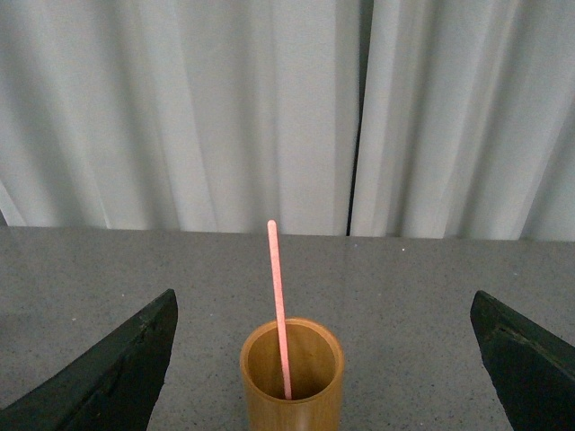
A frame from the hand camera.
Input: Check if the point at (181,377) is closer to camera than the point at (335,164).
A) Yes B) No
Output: A) Yes
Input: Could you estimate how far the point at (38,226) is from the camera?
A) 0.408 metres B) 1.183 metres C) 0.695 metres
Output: C) 0.695 metres
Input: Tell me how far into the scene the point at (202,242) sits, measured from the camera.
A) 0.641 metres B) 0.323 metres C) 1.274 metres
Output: A) 0.641 metres
